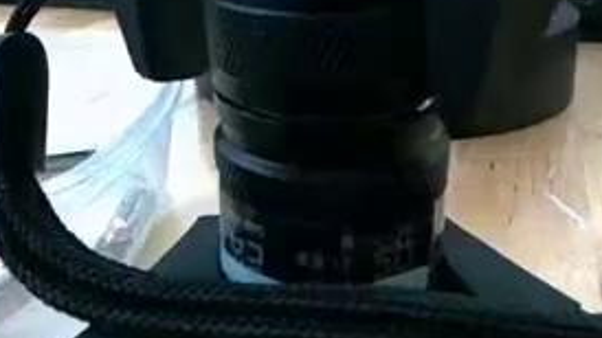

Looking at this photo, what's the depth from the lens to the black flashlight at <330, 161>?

Approximately 75 mm.

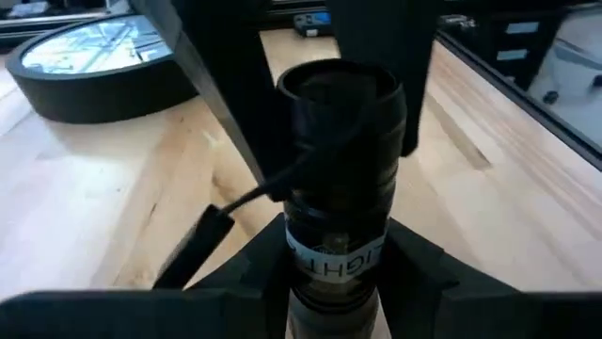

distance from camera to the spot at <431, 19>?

Approximately 70 mm.

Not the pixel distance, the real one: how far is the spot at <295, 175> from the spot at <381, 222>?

Approximately 25 mm.

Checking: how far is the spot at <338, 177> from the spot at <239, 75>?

Approximately 27 mm.

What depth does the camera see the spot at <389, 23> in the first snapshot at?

Approximately 70 mm.

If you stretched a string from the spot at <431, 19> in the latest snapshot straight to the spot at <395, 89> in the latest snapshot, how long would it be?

Approximately 23 mm.

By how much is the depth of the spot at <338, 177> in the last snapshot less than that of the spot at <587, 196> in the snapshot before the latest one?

192 mm.

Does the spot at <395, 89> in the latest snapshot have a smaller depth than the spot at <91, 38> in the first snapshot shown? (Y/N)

Y.

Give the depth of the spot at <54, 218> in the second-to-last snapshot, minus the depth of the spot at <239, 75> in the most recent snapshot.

20 mm.

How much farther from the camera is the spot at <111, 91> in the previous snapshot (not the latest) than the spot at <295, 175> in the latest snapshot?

290 mm.

